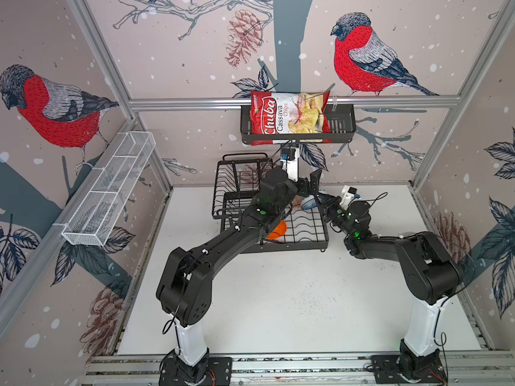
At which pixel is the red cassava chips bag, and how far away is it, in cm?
(271, 112), 90.5 cm
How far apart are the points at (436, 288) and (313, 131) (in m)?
0.611
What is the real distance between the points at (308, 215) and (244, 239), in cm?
55.4
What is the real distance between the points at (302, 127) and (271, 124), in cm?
11.1
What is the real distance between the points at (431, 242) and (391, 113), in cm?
63.7
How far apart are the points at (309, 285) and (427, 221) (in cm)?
63.3
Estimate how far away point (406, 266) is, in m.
0.558
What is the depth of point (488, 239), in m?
0.850
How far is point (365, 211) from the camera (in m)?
0.758
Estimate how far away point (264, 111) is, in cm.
90.4
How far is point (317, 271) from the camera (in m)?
0.955
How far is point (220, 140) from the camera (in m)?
1.121
